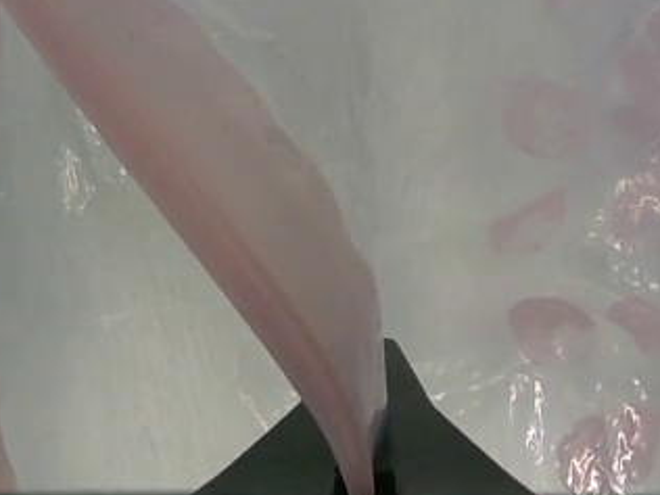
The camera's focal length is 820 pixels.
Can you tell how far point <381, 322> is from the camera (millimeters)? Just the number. 304
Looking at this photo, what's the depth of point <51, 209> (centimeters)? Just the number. 30.8
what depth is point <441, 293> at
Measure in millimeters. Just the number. 297
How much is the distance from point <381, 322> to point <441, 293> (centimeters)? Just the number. 2.5
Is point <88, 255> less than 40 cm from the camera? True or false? True.
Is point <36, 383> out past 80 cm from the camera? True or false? False.
